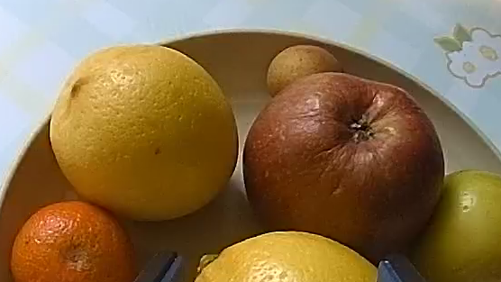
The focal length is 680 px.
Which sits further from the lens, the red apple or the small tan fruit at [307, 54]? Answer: The small tan fruit
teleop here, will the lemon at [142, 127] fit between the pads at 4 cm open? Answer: Nope
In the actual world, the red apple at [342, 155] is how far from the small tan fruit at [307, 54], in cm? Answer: Approx. 6.6 cm
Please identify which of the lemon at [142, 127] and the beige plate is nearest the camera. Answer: The lemon
